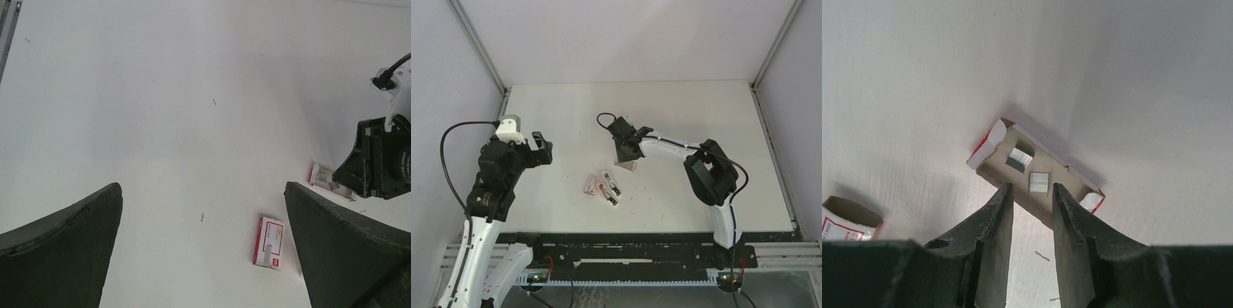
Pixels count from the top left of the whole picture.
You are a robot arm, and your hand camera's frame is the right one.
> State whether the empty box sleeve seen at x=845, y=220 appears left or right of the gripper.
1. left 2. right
1.
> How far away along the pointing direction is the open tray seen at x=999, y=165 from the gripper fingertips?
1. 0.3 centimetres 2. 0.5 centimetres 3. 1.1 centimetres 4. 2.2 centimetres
4.
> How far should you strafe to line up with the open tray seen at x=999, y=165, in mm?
Left: 20 millimetres
